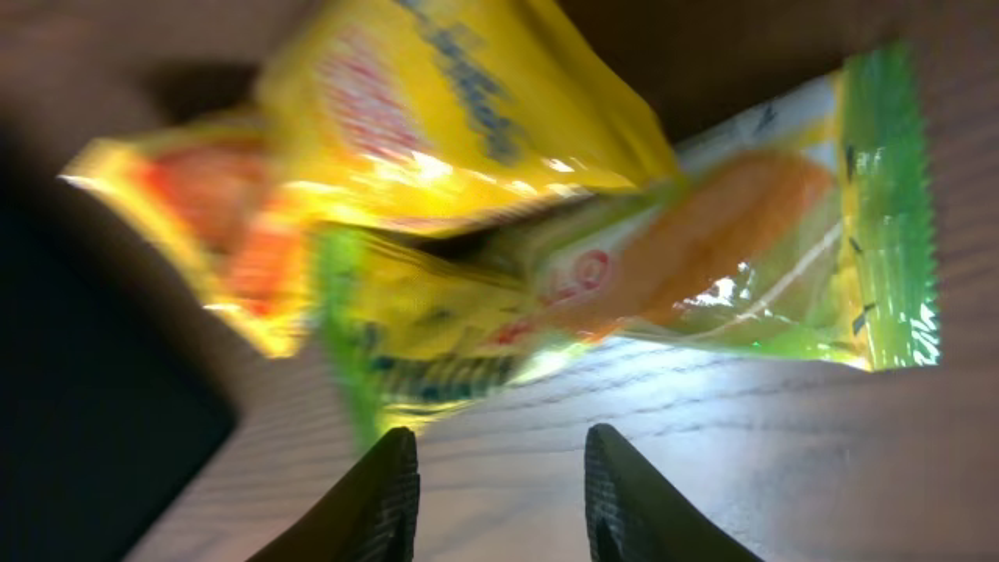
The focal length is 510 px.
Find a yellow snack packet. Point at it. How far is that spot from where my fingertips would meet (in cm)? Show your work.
Where the fingertips would meet: at (493, 465), depth ≈ 9.5 cm
Yellow snack packet: at (453, 114), depth ≈ 8.6 cm
Ahead = object depth - fingertip depth = 8.6 - 9.5 = -0.9 cm
Right of the fingertips ≈ -0.7 cm
Down from the fingertips ≈ -6.3 cm
Straight-line distance = √(ahead² + right² + down²) = √((-0.9)² + (-0.7)² + (-6.3)²) = 6.4 cm
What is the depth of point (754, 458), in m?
0.138
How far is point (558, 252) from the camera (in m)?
0.101
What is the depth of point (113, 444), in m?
0.163
